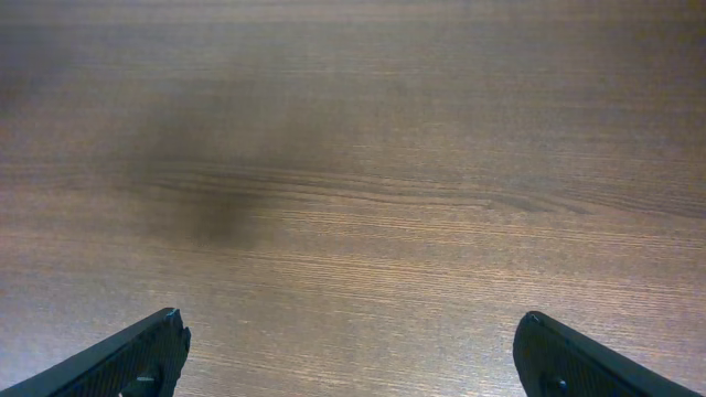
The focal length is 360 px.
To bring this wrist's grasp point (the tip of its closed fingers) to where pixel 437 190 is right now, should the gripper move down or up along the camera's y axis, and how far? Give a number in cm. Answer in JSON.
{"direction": "up", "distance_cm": 4.2}

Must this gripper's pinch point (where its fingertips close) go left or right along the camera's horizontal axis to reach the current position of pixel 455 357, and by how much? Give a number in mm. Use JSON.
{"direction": "right", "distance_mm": 96}

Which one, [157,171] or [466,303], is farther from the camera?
[157,171]

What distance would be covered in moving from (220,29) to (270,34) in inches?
3.14

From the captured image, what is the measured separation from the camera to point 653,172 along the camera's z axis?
0.378 m

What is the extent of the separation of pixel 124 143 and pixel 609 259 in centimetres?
56.3

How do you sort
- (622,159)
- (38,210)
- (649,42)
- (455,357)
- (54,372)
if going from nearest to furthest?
1. (54,372)
2. (455,357)
3. (622,159)
4. (38,210)
5. (649,42)

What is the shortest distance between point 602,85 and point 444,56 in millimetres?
192

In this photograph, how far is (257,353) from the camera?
33.8 cm

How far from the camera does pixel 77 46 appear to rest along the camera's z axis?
0.527 m

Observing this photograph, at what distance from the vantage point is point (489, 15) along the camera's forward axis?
48.6 cm

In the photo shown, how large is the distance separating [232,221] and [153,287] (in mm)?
104

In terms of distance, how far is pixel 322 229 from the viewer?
38.2 cm

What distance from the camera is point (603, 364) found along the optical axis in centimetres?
6.5

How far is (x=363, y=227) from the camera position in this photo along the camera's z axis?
37.9 cm

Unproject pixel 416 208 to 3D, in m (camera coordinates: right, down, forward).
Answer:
(0.071, 0.012, 0.382)

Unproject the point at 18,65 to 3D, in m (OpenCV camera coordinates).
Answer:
(-0.487, -0.193, 0.521)

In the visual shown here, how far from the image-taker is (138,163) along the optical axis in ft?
1.426

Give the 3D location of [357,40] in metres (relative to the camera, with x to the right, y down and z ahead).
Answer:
(0.011, -0.215, 0.488)

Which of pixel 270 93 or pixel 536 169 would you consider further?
pixel 270 93

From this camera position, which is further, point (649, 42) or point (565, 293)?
point (649, 42)

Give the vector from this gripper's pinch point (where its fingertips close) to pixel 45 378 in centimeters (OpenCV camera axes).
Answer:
(-5.0, -0.5, -3.7)

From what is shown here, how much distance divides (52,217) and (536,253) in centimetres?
53.7

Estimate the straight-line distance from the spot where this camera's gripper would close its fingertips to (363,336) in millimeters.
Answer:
260

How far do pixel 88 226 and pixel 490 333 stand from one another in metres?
0.444

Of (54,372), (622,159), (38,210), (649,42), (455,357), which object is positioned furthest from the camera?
(649,42)

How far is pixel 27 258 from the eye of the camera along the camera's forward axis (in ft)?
1.298
